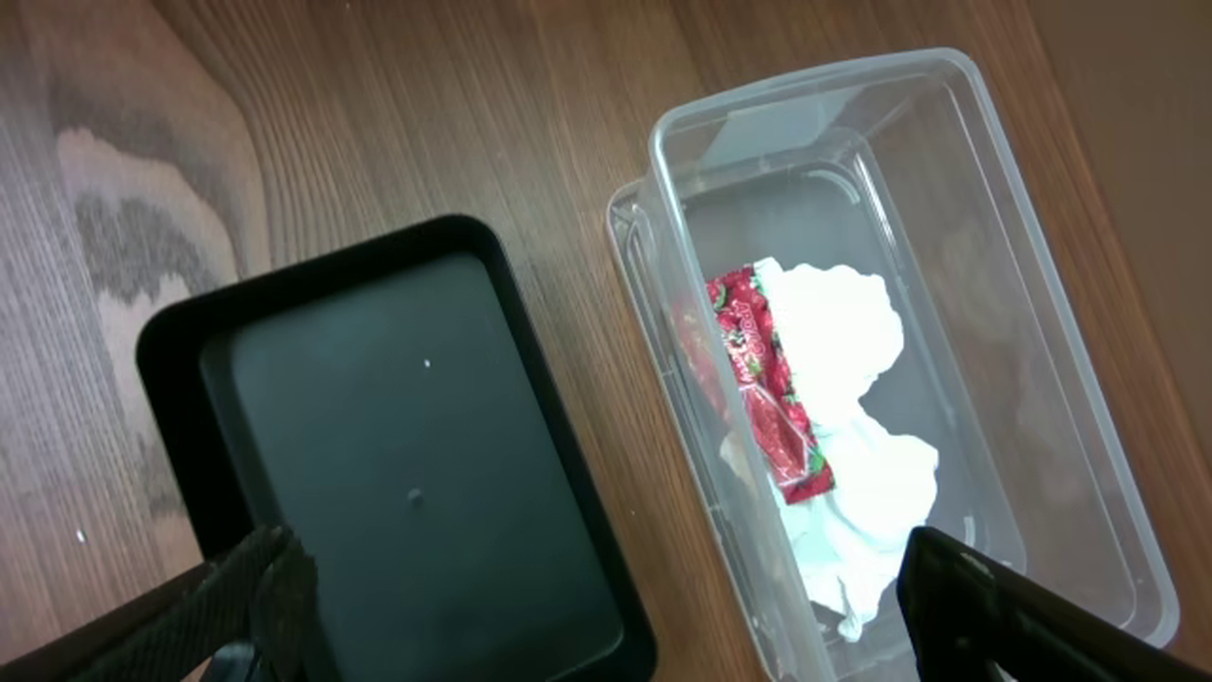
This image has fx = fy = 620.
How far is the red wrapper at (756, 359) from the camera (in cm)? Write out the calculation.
True size ≈ 13.6 cm
Endpoints: (724, 274), (809, 497)
Apparent size = sqrt((809 - 724)^2 + (497 - 274)^2) = 239 px
Distance from the camera = focal length * true size / apparent size = 620 * 13.6 / 239 = 35.3 cm
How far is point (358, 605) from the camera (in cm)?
33.4
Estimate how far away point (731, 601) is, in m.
0.37
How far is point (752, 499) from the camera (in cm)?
30.2
